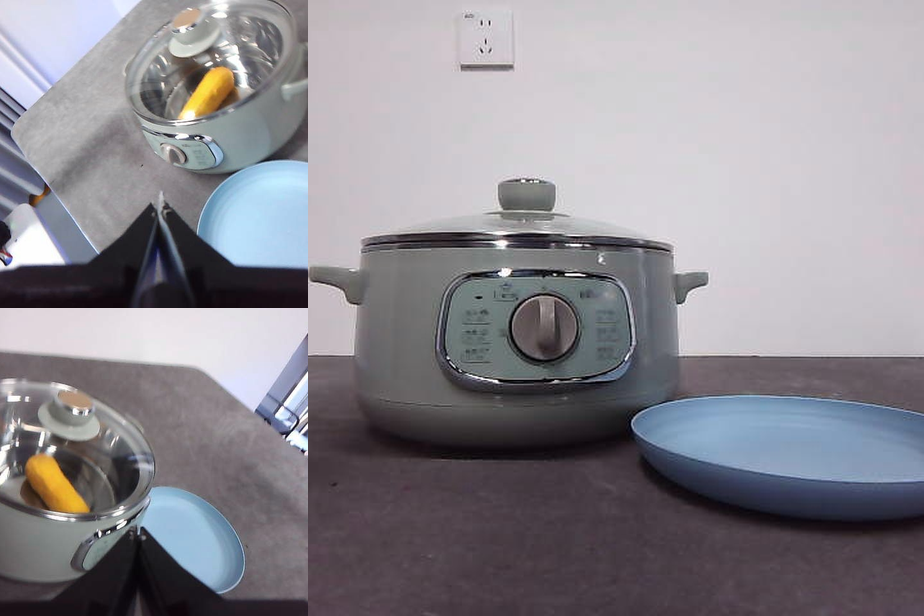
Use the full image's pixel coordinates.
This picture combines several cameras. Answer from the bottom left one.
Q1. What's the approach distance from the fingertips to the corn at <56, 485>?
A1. 25.1 centimetres

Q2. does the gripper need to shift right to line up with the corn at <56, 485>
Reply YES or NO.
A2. NO

